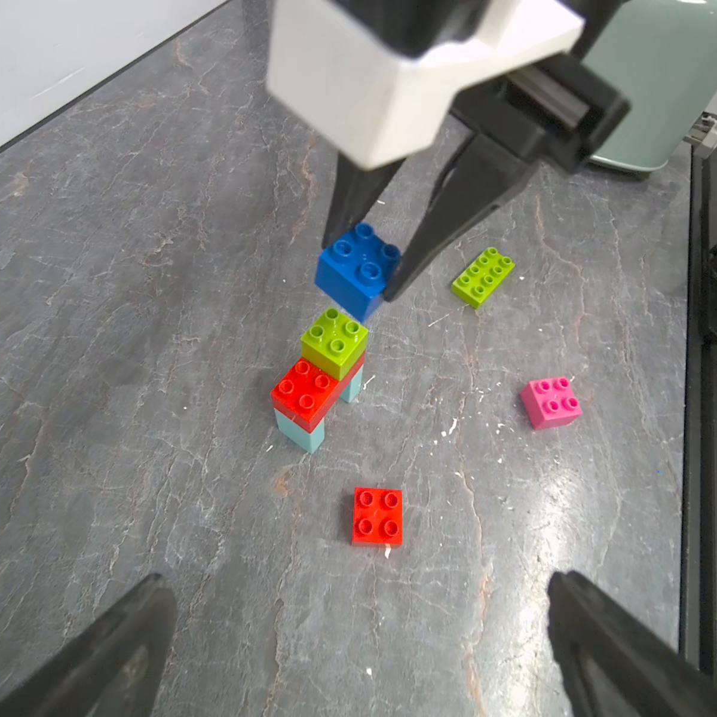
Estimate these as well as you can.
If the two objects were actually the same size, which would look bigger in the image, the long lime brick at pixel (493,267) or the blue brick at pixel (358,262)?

The blue brick.

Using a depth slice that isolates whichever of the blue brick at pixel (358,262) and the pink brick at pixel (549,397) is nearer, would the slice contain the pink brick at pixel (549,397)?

No.

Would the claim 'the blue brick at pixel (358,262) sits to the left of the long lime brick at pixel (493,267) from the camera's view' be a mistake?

No.

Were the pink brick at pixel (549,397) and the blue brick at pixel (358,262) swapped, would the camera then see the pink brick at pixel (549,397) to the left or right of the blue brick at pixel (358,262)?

Left.

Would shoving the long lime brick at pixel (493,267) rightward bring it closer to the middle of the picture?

No.

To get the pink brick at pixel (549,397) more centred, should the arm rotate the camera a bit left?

No.

